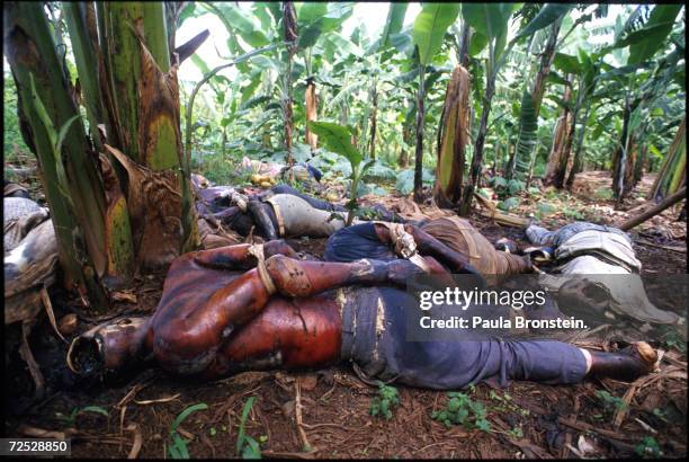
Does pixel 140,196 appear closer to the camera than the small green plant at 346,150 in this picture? Yes
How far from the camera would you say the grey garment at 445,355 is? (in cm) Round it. About 125 centimetres.
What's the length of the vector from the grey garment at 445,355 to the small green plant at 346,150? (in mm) My estimate is 1232 millimetres.
